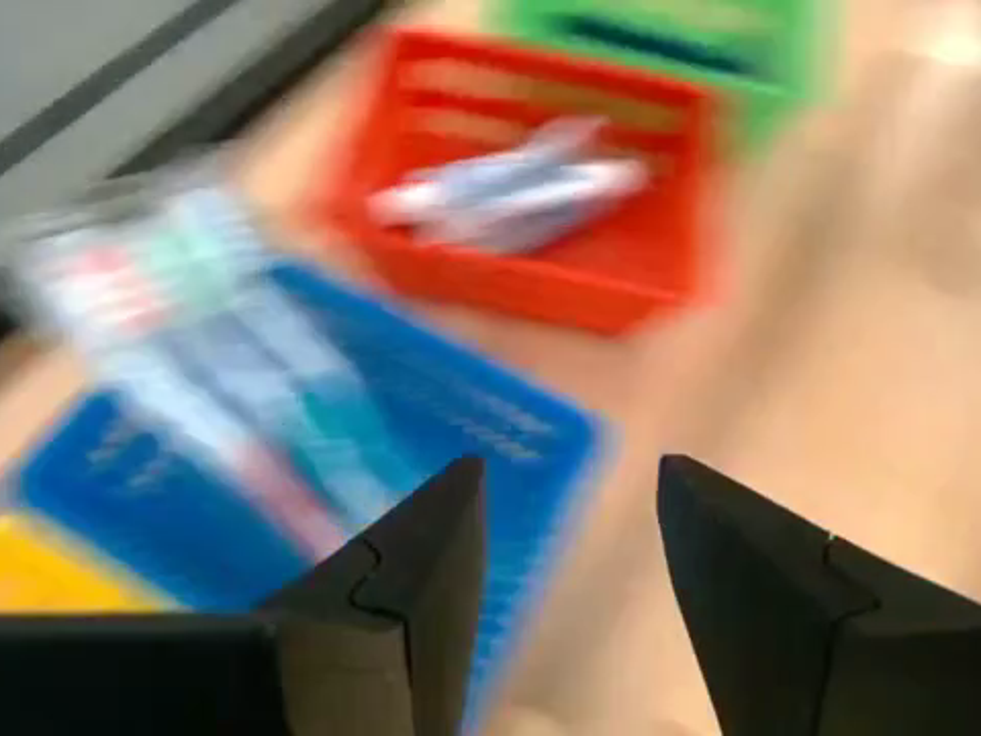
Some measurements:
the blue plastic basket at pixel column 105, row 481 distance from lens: 8.7 in
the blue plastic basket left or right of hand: left
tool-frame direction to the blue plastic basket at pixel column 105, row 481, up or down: down
